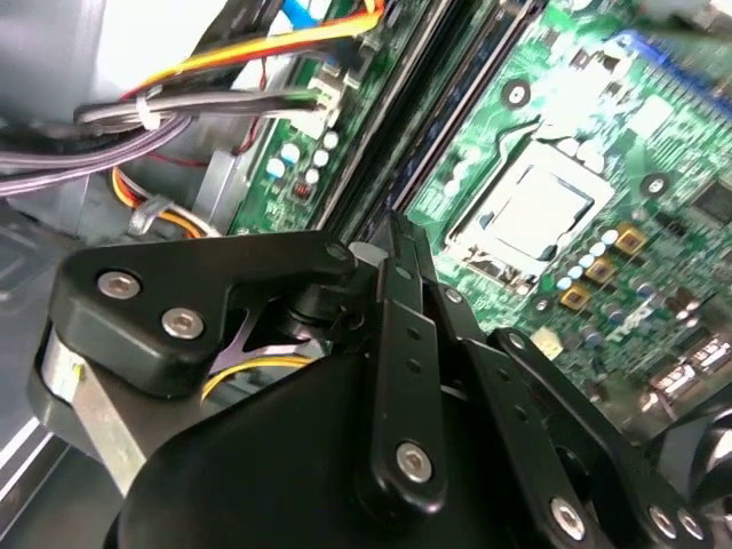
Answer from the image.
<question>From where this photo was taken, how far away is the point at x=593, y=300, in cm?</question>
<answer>22.9 centimeters</answer>
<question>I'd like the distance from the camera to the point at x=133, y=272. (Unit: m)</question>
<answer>0.079 meters</answer>
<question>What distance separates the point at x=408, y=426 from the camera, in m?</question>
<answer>0.070 meters</answer>
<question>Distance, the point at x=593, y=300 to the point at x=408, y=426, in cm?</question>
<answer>19.4 centimeters</answer>
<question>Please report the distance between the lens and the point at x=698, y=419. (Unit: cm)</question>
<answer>19.5 centimeters</answer>
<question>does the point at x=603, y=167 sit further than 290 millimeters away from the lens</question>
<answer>no</answer>
